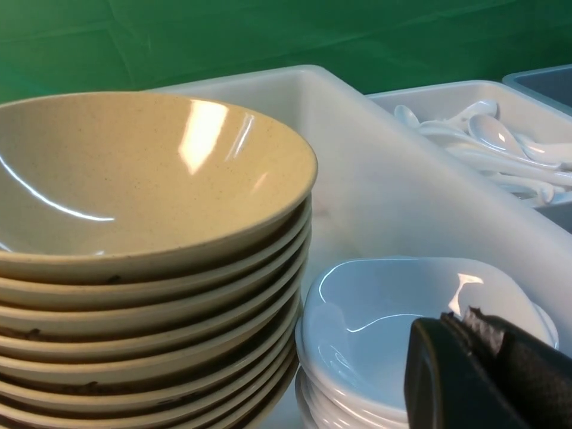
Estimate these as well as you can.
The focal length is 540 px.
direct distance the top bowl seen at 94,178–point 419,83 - 474 millimeters
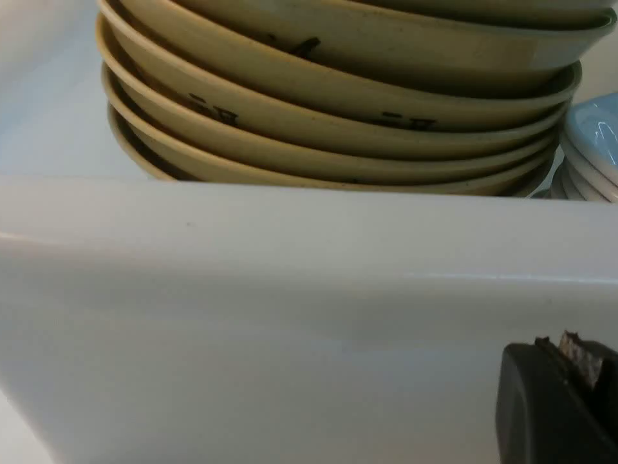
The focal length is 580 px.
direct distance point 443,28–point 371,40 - 22 millimeters
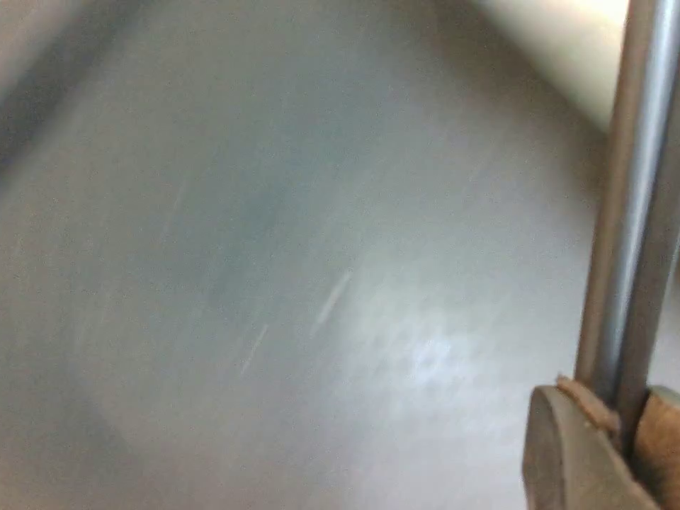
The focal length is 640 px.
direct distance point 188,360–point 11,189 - 96 millimeters
